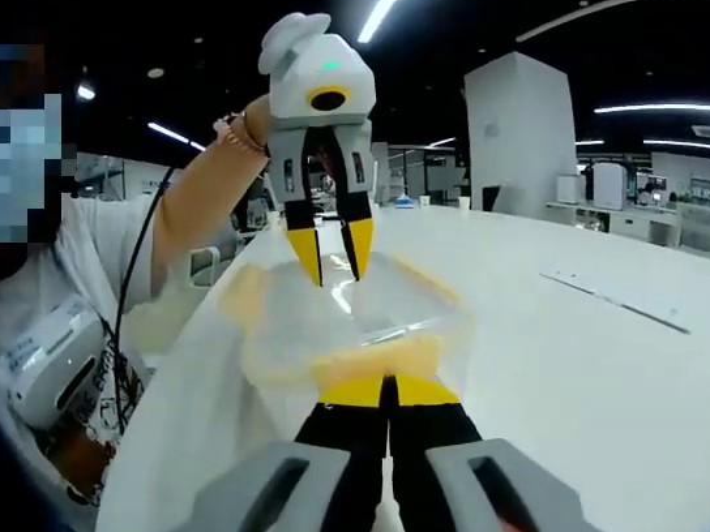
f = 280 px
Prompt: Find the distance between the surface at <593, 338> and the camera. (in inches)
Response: Somewhere near 8.0 in.

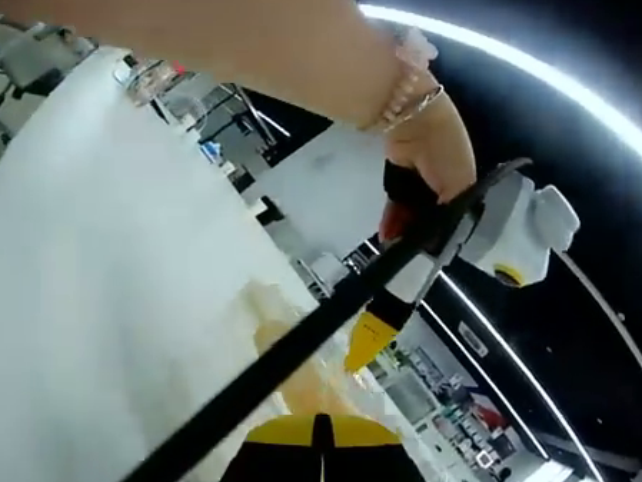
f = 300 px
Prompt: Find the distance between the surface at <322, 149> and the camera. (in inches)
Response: Somewhere near 141.4 in.

